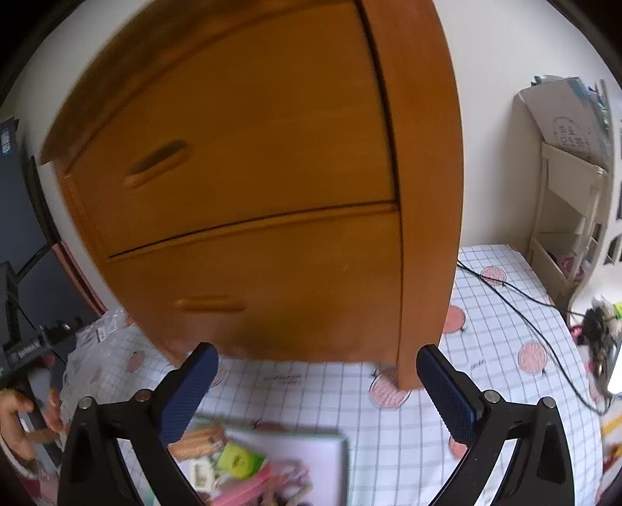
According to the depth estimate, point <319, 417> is 0.299 m from the camera.
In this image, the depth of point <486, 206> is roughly 0.503 m.
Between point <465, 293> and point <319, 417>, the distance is 0.366 m.
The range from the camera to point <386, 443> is 0.246 m.
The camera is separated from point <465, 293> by 0.420 m.
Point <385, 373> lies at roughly 0.337 m from the camera.
